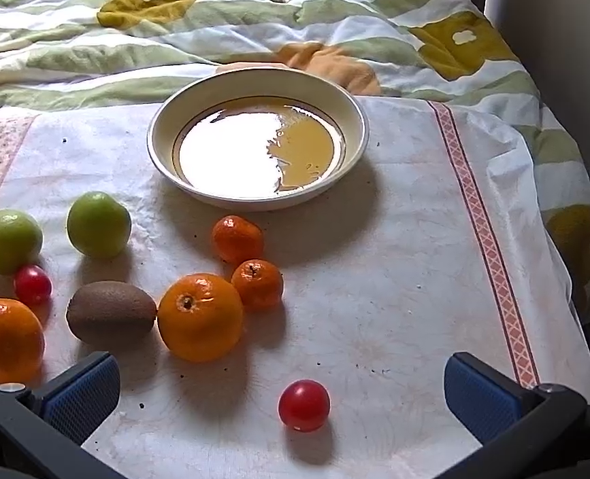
**If you stretched a string from the empty dish near (258,143) straight to the cherry tomato near (303,405), how long would it be?
(A) 486mm
(B) 876mm
(C) 1581mm
(D) 269mm**
D

**how far away is the empty dish near (258,143) from the camera in this shot
(A) 898mm
(B) 480mm**
B

**how far away is the point at (516,3) from the point at (269,150)
(A) 1149mm
(B) 1813mm**
A

**How do the cherry tomato near (303,405) and the point at (412,272) compare, which is closer to the camera?
(A) the cherry tomato near (303,405)
(B) the point at (412,272)**
A

**So is the point at (507,329) further from the camera than 500mm, would you say?
(A) Yes
(B) No**
B

**Tell me how far into the scene the point at (199,73) sits, measured from the camera.
(A) 858mm
(B) 8637mm
(C) 4001mm
(D) 1853mm**
A

**camera to the point at (516,3) distance pls
(A) 9399mm
(B) 1220mm
(C) 4758mm
(D) 2409mm**
B

**Need to know the nearer one: the point at (269,150) or the point at (186,63).
(A) the point at (186,63)
(B) the point at (269,150)**
B

